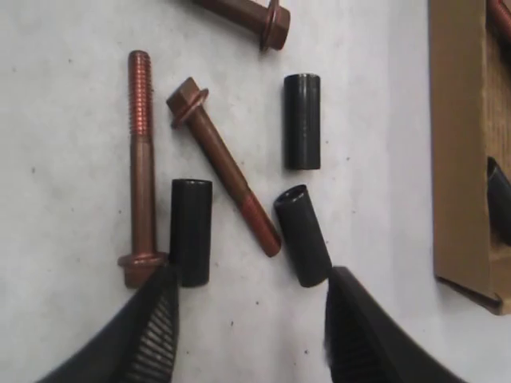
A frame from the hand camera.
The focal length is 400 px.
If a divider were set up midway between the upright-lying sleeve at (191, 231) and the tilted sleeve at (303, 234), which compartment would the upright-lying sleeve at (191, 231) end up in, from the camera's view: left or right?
Left.
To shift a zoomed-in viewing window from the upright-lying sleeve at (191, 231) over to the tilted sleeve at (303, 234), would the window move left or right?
Right.
